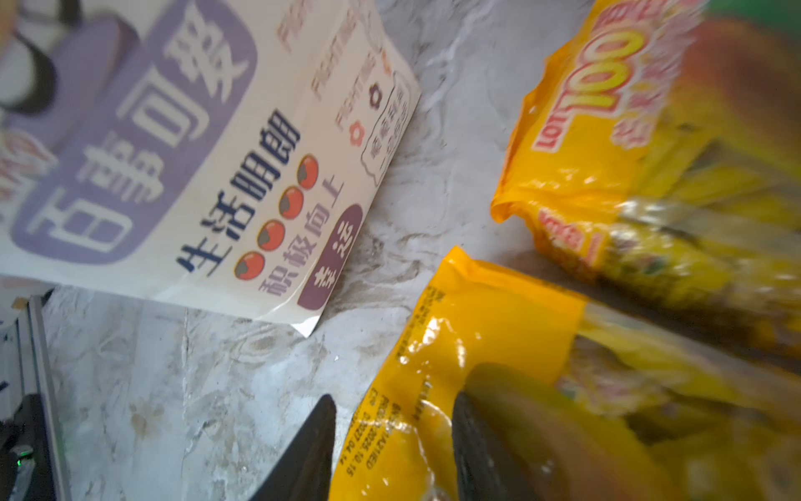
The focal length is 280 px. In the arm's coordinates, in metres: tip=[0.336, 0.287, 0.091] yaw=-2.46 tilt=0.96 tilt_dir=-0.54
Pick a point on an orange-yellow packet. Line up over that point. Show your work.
Orange-yellow packet: pixel (652, 176)
Spot straight below the gripper: (405, 406)
Gap right in the image ~ 0.094 m
Gap up in the image ~ 0.070 m
Image right, in the arm's axes = (cos(yaw), sin(yaw)) = (cos(-2.46), sin(-2.46)) = (-0.777, -0.630)
Image up, in the arm's axes = (-sin(yaw), cos(yaw)) = (0.630, -0.777)
Move = gap right * image right + gap up * image up = 0.094 * (-0.777, -0.630) + 0.070 * (0.630, -0.777) = (-0.029, -0.114) m
Target = tip + move = (0.336, 0.287) + (-0.029, -0.114) = (0.307, 0.173) m
Distance to move = sqrt((-0.029)**2 + (-0.114)**2) = 0.118 m
Lined up before the move (within 0.02 m)? 0.118 >= 0.02, so no
